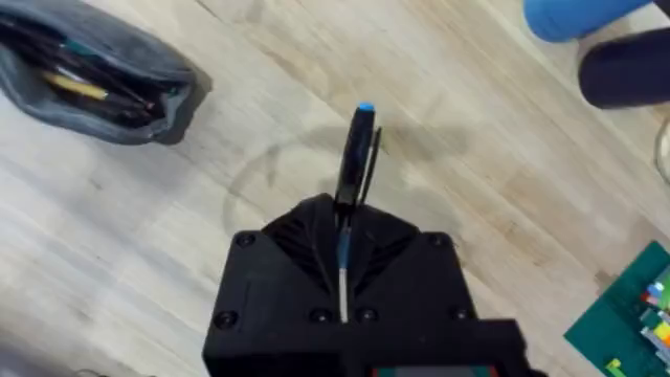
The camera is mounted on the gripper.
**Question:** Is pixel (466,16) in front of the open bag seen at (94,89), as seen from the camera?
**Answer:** no

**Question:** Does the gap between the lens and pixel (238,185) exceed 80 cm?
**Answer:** no

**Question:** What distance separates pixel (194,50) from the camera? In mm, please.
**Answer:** 380 mm

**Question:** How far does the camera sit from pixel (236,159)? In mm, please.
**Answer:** 399 mm

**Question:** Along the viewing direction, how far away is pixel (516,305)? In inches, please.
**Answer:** 17.9 in

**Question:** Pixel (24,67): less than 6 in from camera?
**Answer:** no

